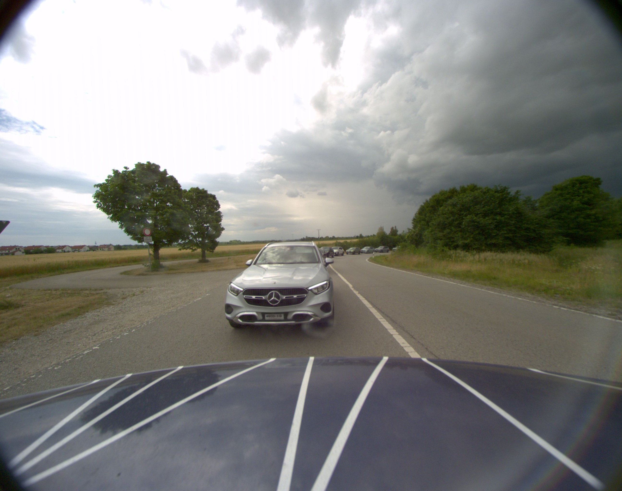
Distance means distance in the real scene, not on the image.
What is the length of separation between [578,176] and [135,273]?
54.4m

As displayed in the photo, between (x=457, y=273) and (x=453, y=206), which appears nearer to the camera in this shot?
(x=457, y=273)

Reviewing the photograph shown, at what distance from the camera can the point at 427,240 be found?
926 inches

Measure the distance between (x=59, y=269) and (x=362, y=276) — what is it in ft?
89.6

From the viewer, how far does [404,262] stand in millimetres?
18861

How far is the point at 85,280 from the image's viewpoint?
46.4 ft

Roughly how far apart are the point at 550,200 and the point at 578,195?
278 cm

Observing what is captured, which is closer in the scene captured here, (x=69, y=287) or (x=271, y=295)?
(x=271, y=295)

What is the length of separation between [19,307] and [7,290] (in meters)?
8.01

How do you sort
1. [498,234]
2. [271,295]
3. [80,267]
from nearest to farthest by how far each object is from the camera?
1. [271,295]
2. [498,234]
3. [80,267]

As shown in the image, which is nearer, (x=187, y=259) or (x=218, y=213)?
(x=218, y=213)

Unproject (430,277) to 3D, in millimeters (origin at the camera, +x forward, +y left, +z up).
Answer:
(11319, -6140, -1517)

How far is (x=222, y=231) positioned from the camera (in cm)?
2552

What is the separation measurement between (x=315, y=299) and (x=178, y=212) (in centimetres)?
1767

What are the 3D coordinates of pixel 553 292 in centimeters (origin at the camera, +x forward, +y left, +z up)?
(720, -794, -148)

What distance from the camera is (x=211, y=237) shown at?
22752 millimetres

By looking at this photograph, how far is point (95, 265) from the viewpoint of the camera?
2306cm

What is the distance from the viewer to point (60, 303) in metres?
7.75

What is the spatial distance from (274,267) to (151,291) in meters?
6.99

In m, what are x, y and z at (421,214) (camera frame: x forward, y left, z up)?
(30.33, -15.24, 4.64)

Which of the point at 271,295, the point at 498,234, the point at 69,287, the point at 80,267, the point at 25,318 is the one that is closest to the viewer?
the point at 271,295

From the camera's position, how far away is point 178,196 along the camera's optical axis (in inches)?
734

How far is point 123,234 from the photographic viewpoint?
662 inches
